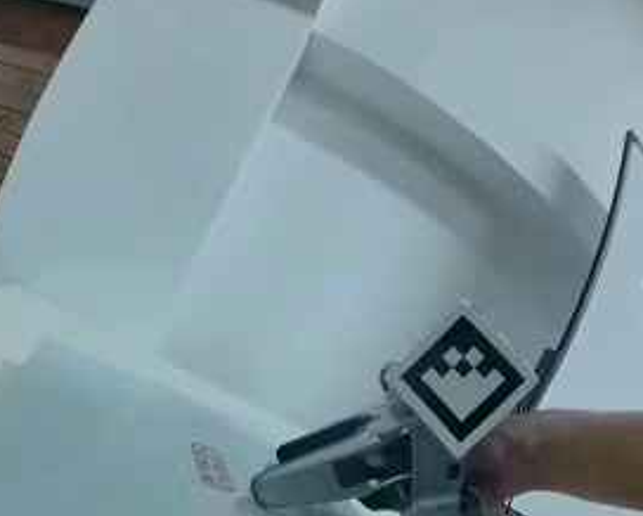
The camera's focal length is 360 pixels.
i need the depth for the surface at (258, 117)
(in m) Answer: Close to 0.666 m.
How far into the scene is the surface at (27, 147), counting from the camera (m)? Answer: The depth is 0.537 m.
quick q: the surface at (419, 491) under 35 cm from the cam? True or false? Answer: true
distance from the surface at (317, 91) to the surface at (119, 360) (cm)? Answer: I'd say 76.3 cm.
